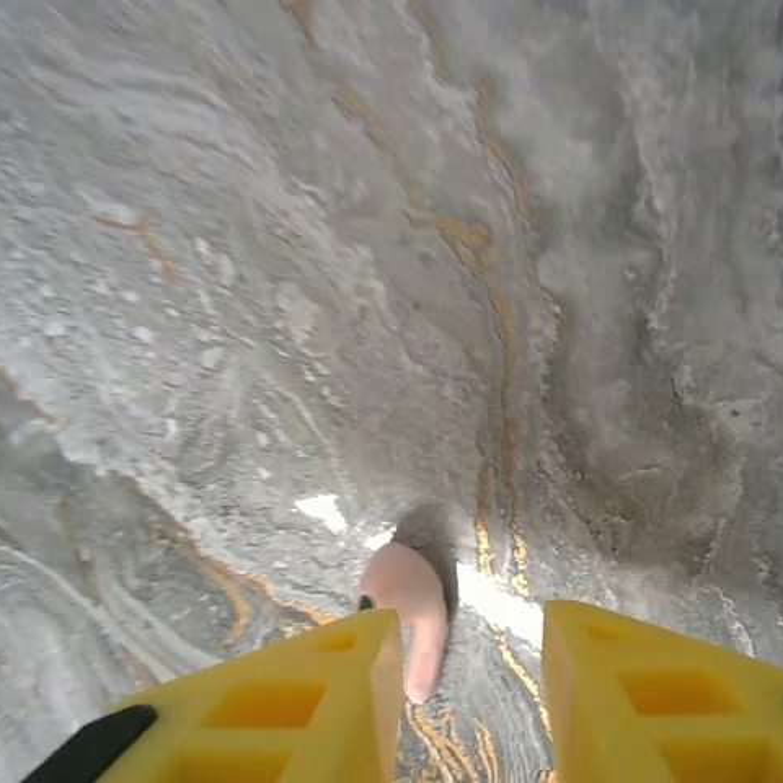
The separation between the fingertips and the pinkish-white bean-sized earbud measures 2.2 centimetres.
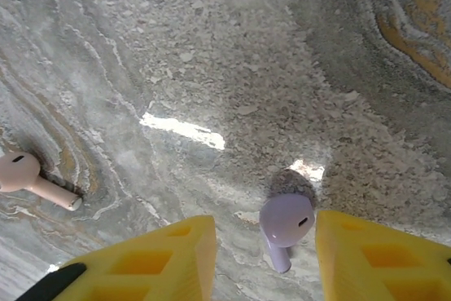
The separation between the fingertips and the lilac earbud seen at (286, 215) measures 0.7 centimetres.
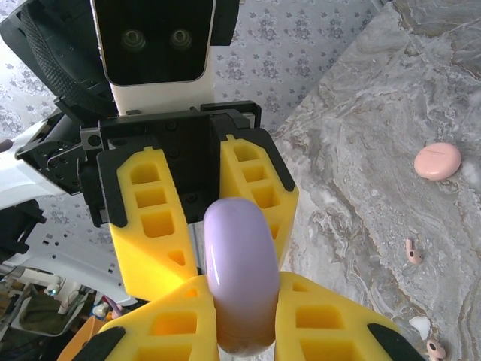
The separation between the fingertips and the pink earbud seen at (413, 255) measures 29.7 centimetres.
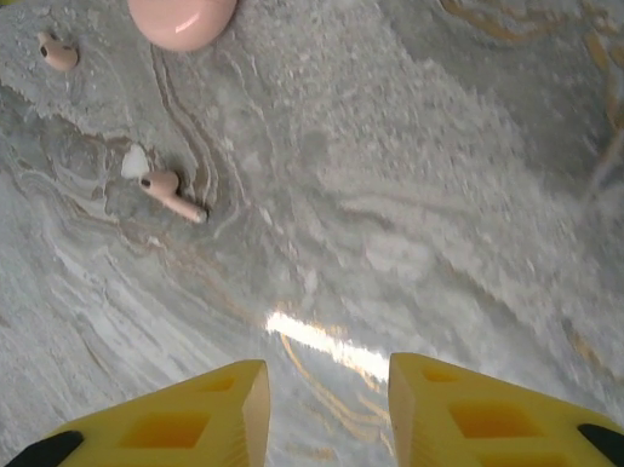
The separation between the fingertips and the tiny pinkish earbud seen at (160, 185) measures 13.5 centimetres.
